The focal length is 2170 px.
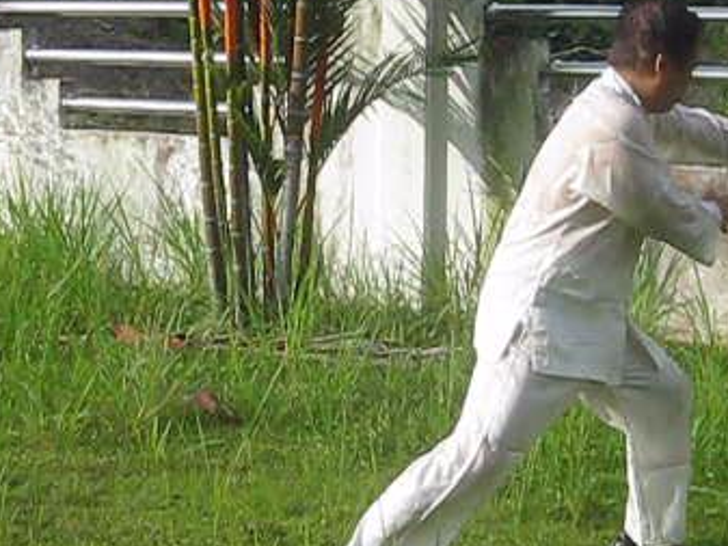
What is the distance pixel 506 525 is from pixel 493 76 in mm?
3445

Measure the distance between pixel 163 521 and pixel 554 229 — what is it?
1533mm

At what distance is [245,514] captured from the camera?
627cm

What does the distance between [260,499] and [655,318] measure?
89.1 inches

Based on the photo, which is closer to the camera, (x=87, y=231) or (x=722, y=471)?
(x=722, y=471)

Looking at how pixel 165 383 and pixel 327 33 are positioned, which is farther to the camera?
pixel 327 33

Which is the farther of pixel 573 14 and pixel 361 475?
pixel 573 14

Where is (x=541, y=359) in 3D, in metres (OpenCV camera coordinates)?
(0.44, 0.21, 5.39)

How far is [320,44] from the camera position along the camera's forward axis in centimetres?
885

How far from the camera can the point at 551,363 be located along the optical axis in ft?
17.7

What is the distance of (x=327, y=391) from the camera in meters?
7.62

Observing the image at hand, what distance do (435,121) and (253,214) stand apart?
2.98 ft

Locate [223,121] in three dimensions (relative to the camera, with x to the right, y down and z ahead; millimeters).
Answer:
(-599, -645, 9248)

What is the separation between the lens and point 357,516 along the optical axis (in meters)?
6.29

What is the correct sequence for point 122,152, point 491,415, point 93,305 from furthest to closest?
1. point 122,152
2. point 93,305
3. point 491,415

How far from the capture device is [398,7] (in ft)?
30.6

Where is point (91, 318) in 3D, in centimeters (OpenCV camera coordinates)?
(-109, 18, 868)

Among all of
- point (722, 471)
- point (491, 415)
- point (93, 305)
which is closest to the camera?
point (491, 415)

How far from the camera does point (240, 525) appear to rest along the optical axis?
6169 millimetres

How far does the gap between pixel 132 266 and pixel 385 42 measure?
1.48 meters

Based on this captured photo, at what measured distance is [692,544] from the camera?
237 inches

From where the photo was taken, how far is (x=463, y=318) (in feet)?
28.4

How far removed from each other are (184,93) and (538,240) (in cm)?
974
